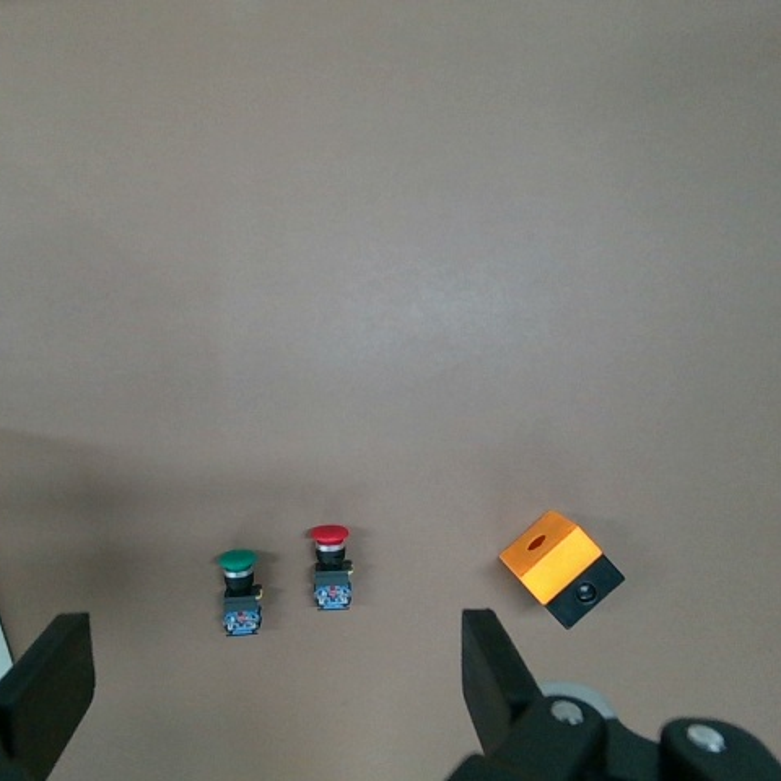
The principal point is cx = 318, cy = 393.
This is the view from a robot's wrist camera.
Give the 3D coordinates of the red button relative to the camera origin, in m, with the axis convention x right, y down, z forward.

(0.008, 0.139, 0.612)

